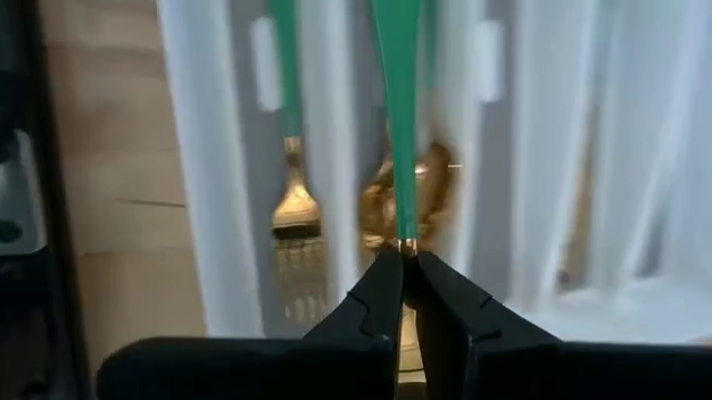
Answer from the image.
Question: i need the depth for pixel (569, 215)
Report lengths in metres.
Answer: 0.210

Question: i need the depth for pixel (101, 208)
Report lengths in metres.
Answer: 0.178

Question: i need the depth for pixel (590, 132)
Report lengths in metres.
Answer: 0.225

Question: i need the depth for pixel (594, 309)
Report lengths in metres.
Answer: 0.222

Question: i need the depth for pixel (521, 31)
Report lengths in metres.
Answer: 0.197

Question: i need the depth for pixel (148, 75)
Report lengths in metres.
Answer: 0.174

